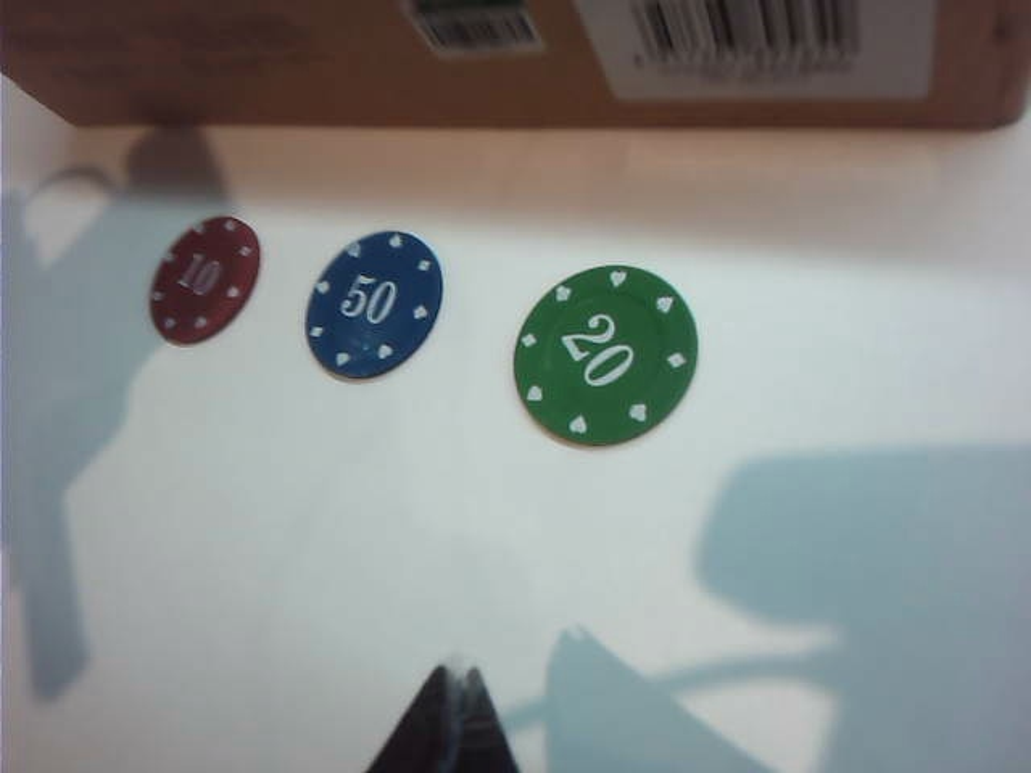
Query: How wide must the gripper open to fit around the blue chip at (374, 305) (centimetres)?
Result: 3.8 centimeters
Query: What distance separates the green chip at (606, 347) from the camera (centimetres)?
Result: 14.6 centimeters
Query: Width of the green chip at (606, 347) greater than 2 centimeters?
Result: yes
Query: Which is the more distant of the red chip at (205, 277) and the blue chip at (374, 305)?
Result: the red chip
